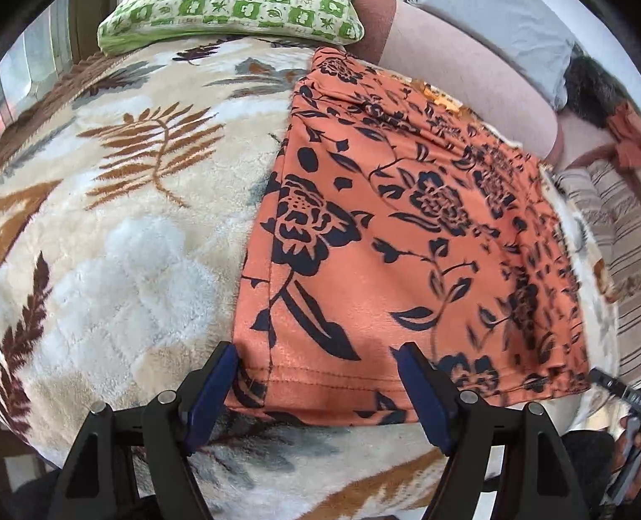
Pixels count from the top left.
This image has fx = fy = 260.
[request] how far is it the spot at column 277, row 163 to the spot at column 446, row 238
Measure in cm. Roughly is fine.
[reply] approx 15 centimeters
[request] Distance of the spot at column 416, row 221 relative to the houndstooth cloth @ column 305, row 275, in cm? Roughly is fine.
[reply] I can't tell, because I don't see any houndstooth cloth.
